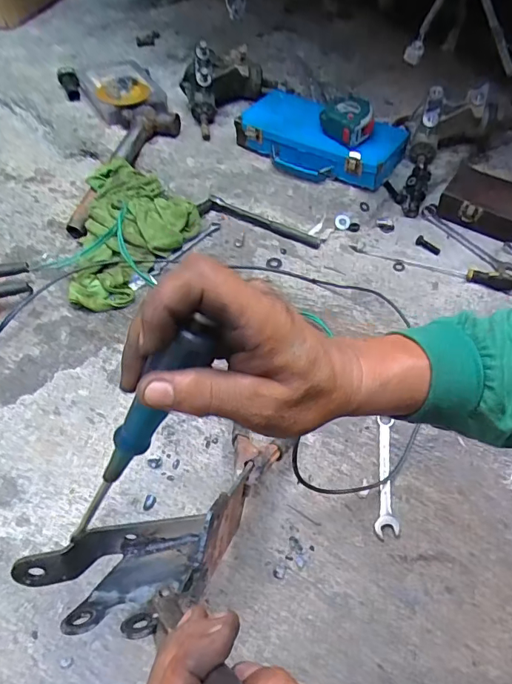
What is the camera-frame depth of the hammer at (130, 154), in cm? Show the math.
Opposite edges: (176, 113), (66, 230)
Actual size across the view: about 31.0 cm
Size in the image = sqrt((176 - 66)^2 + (230 - 113)^2) = 161 px
Focal length: about 470 px
Distance = focal length * actual size / size in the image = 470 * 31.0 / 161 = 90.5 cm
